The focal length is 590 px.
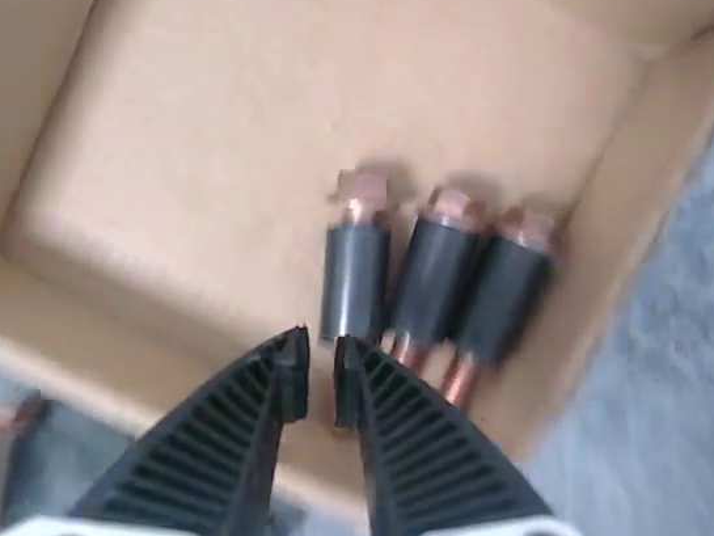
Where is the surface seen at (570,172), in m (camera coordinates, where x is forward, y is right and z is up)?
(0.167, 0.061, 0.027)

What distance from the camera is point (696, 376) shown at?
0.564ft

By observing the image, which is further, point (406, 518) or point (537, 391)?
point (537, 391)

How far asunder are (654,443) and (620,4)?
0.404ft

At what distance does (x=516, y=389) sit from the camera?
154 millimetres

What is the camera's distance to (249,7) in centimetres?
16.3

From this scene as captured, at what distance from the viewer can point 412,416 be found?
10.5 cm

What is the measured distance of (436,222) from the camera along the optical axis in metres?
0.152

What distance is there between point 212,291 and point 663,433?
0.452 ft

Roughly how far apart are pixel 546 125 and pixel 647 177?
35 mm

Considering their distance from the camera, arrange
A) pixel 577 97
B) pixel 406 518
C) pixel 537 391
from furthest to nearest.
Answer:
pixel 577 97 → pixel 537 391 → pixel 406 518

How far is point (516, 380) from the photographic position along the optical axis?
0.156m

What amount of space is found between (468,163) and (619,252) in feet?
0.160

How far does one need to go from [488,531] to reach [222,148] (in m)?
0.125

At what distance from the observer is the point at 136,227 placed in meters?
0.170

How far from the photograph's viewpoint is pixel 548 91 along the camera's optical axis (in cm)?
16.5

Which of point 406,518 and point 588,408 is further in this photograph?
point 588,408

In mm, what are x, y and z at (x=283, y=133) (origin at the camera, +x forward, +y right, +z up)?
(167, -21, 38)

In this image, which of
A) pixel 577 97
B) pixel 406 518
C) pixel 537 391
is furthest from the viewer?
pixel 577 97

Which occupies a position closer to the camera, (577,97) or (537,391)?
(537,391)

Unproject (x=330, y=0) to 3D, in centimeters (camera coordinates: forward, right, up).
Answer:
(16.3, -0.7, 7.4)

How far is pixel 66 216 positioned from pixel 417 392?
117 millimetres

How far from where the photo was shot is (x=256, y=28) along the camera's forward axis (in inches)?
6.44
